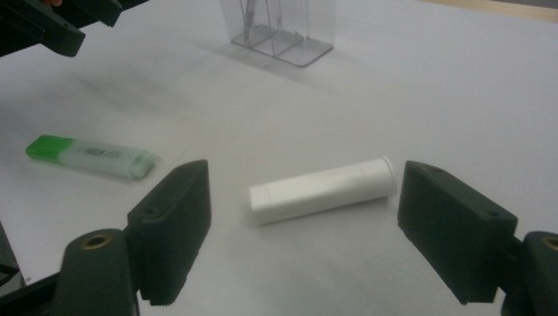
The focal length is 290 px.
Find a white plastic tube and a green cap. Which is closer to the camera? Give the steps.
White plastic tube: pixel (291, 198), depth ≈ 17.2 cm
Green cap: pixel (49, 145), depth ≈ 24.4 cm
Comparison: 17.2 < 24.4
Answer: white plastic tube
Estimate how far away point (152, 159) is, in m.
0.23
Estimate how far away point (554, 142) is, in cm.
20.3
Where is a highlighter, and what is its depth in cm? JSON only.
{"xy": [119, 161], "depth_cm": 22.1}
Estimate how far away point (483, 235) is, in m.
0.07
